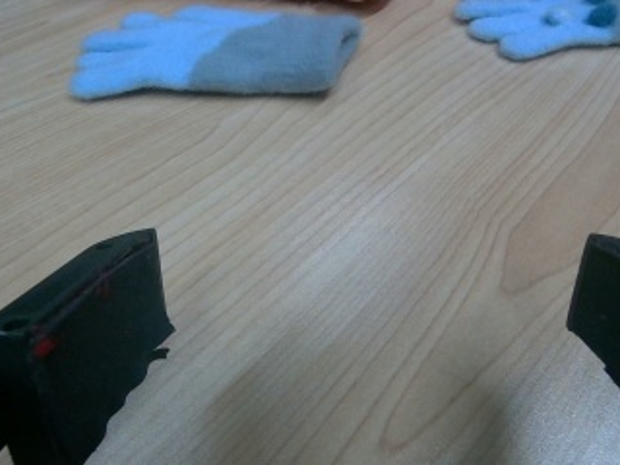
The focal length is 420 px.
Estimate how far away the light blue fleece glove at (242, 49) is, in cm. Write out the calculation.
Real size: about 13.5 cm
Edge pixels: (83, 55), (356, 45)
Apparent size = sqrt((356 - 83)^2 + (55 - 45)^2) = 273 px
Depth = focal length * real size / apparent size = 420 * 13.5 / 273 = 20.8 cm
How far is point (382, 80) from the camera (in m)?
0.198
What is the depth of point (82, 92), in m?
0.190
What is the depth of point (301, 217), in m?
0.147
